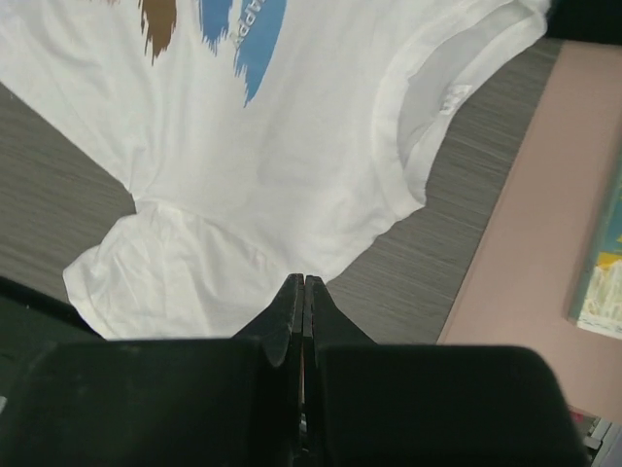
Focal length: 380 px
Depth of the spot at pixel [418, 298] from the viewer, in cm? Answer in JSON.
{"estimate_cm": 35.2}

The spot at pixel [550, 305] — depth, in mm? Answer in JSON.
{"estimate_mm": 336}

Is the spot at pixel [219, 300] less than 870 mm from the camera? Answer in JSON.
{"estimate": true}

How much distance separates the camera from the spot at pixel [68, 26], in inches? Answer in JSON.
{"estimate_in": 13.4}

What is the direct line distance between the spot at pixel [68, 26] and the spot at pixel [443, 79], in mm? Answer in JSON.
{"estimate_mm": 337}

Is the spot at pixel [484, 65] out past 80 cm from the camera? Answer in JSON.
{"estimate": false}

